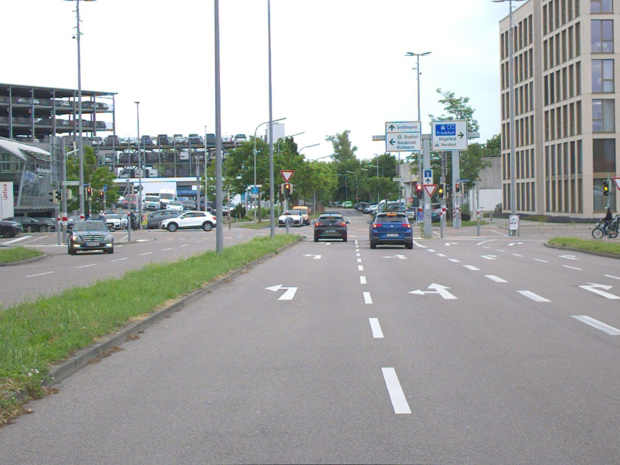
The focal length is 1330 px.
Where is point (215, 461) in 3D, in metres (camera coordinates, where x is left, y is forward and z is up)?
(0.59, 8.26, -1.42)

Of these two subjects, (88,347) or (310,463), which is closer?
(310,463)

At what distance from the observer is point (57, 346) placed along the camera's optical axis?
13507 mm

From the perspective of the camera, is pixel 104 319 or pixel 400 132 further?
pixel 400 132

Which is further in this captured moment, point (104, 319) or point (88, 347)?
point (104, 319)

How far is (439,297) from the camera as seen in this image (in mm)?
24048

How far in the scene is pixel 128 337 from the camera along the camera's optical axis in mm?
15220

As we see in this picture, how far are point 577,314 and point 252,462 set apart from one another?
478 inches

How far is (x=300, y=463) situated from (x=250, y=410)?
2152 mm

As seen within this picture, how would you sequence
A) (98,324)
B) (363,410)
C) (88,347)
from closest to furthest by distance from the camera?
(363,410), (88,347), (98,324)

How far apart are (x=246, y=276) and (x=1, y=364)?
63.4ft

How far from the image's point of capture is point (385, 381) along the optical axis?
1204 cm

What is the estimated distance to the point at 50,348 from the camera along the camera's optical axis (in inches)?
519

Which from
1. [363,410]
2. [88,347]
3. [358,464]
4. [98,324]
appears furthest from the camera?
[98,324]

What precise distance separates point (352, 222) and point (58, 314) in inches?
2060

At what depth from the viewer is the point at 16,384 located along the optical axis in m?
10.5

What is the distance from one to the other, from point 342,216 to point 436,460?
197ft

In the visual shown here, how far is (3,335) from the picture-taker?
14147 mm

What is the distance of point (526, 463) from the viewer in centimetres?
823

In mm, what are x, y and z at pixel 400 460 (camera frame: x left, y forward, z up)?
(-559, 8259, -1405)

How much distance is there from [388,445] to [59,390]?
145 inches

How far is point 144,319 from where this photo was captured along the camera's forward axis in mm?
17066

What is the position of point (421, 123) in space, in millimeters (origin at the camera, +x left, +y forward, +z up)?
(-6440, 76827, 6273)
